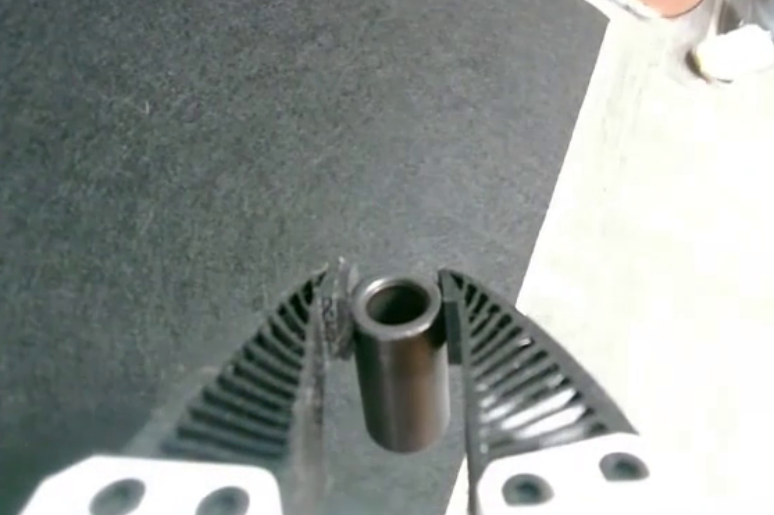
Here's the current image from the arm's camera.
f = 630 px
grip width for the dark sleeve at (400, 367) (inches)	0.7
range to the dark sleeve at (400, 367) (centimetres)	12.0
